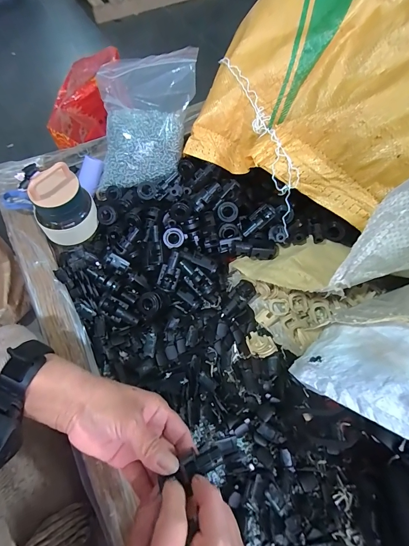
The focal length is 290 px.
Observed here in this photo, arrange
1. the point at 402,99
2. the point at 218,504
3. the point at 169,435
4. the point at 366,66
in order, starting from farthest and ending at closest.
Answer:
1. the point at 366,66
2. the point at 402,99
3. the point at 169,435
4. the point at 218,504

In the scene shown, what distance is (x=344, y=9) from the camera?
0.336 metres

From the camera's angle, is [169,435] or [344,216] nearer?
[169,435]

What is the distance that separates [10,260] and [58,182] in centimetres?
66.4

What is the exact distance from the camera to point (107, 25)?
1.967 metres

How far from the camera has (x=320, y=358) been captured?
1.064ft

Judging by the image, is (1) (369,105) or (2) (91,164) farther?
(2) (91,164)

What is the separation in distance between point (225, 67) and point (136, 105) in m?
0.141

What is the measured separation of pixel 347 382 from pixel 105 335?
26.7 centimetres

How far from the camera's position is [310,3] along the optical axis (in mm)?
346

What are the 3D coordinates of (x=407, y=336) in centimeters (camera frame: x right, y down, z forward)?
(19.7, 5.7, 31.6)

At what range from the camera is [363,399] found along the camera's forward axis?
0.298m

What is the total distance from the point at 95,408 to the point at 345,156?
39.1 cm

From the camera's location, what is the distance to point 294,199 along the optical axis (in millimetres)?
411

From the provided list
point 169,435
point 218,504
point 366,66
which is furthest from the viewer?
point 366,66

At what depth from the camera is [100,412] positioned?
25.6 cm

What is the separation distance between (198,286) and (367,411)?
0.676ft

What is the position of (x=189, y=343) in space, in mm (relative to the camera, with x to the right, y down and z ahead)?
(-22, 81, 368)

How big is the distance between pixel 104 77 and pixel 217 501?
0.443m

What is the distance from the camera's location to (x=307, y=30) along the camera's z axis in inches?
13.74

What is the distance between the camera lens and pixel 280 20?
0.353m

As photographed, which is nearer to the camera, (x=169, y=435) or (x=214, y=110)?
(x=169, y=435)

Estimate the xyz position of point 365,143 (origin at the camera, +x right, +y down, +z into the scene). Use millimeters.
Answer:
(190, -158, 343)
